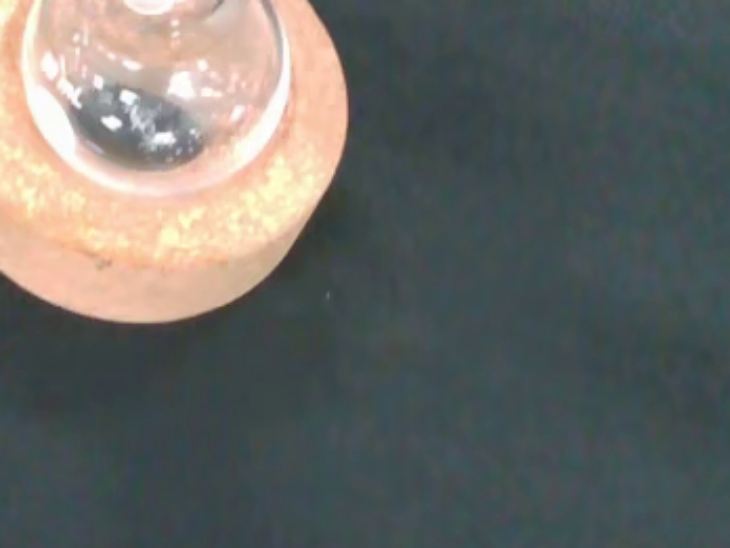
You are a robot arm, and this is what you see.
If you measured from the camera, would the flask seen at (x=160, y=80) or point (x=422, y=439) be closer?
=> Closer: the flask seen at (x=160, y=80)
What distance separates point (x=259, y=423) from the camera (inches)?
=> Depth: 10.0 in.
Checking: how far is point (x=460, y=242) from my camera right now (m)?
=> Looks like 0.287 m.
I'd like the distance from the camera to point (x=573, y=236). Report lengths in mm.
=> Depth: 297 mm.
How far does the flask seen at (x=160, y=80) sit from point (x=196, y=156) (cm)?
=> approx 1.7 cm
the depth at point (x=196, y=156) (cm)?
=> Estimated at 23.4 cm.
